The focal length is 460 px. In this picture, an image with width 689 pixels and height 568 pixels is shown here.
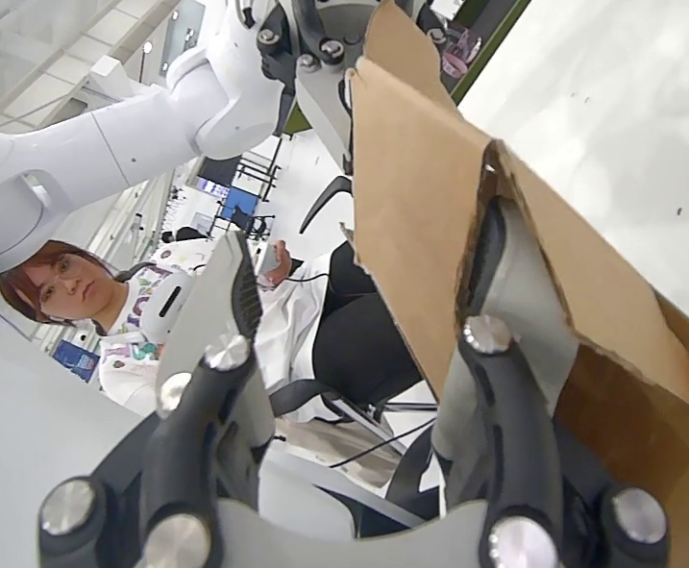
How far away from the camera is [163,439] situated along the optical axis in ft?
0.249

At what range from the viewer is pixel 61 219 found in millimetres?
524

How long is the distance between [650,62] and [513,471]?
1.162 ft

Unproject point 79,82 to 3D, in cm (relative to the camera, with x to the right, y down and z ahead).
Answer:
(-311.4, -233.7, 518.9)

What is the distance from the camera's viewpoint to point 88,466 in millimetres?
416

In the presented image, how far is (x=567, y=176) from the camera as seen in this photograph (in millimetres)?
355

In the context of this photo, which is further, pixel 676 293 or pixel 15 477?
pixel 15 477

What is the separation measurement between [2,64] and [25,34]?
1.459ft

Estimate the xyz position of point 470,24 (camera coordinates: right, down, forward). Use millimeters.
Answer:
(304, -638, 1042)

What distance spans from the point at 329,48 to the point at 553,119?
0.289 metres

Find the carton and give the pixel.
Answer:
(406, 196)

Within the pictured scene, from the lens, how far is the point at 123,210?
223.22 inches

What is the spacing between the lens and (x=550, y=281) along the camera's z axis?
87 mm

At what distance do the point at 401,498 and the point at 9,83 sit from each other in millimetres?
6243

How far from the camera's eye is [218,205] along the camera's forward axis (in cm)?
566.8

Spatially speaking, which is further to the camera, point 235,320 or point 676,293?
point 676,293

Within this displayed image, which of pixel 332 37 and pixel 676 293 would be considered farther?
pixel 676 293

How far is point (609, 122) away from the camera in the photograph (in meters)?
0.323
